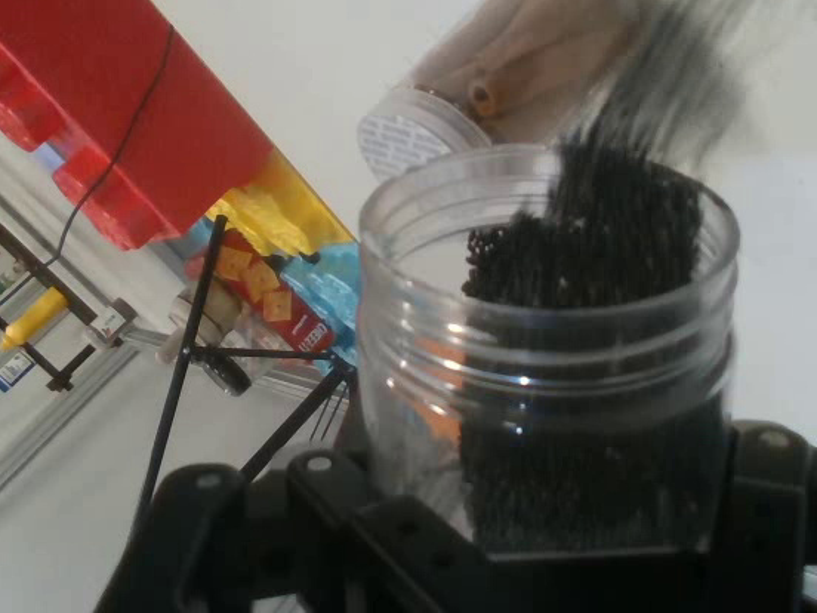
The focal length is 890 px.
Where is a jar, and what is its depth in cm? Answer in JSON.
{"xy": [509, 76], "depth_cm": 34.1}
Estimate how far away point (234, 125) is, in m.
0.952
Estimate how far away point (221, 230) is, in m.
1.151
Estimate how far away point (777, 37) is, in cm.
33.7
